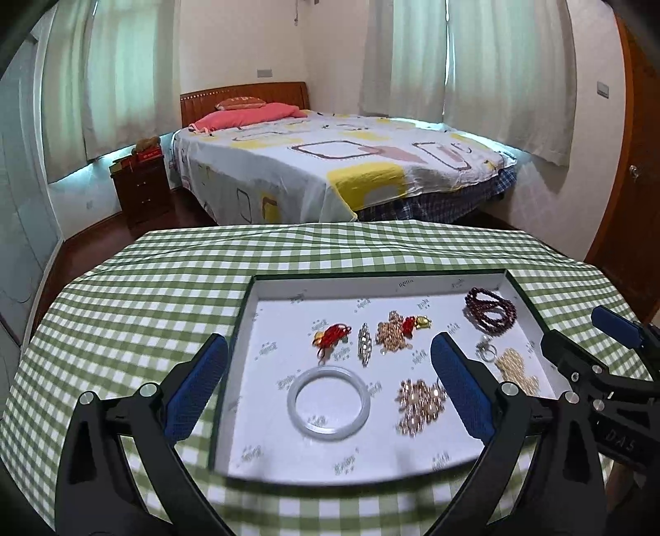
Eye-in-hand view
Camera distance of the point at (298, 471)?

14 centimeters.

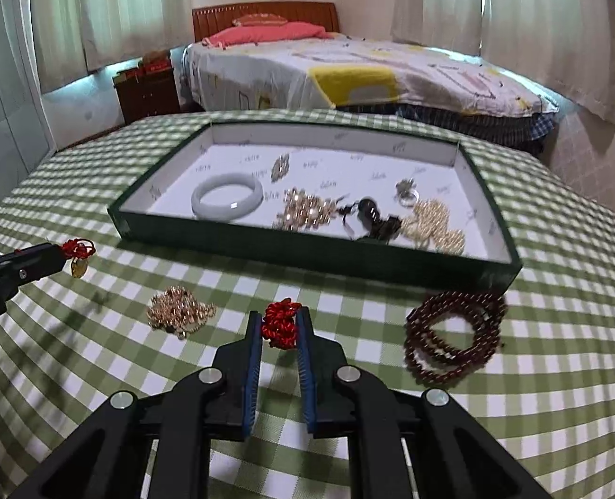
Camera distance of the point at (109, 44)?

139 centimeters.

